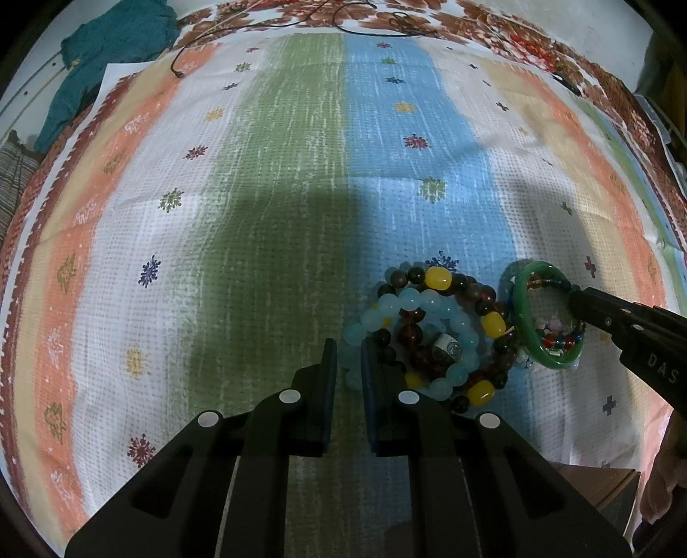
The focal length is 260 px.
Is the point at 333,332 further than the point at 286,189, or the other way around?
the point at 286,189

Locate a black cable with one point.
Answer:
(371,34)

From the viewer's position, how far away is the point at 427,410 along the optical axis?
6.7 cm

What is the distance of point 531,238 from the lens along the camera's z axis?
159 mm

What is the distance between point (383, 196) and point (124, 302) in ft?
0.626

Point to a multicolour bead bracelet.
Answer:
[558, 341]

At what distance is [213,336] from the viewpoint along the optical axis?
0.419 feet

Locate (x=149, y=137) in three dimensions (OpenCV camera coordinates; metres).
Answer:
(-0.216, -0.158, 0.192)

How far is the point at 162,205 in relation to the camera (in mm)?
158

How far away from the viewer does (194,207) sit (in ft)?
0.517

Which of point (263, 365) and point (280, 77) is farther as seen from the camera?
point (280, 77)

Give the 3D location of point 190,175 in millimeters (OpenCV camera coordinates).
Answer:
(-125, -85, 169)

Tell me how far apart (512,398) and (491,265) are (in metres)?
0.085

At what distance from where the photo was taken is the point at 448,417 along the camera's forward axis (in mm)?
64

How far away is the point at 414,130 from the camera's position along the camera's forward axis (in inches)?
7.72

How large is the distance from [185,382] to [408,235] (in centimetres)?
15.6

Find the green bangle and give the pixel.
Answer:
(521, 317)

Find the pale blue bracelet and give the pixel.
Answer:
(411, 300)

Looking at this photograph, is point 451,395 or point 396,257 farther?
point 396,257

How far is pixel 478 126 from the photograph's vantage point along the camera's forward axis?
0.205 m

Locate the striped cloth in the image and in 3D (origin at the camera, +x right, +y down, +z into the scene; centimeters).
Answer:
[275, 180], at (-5.1, -7.1, 16.9)

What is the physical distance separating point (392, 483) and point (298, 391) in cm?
8.6

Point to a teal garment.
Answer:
(107, 47)
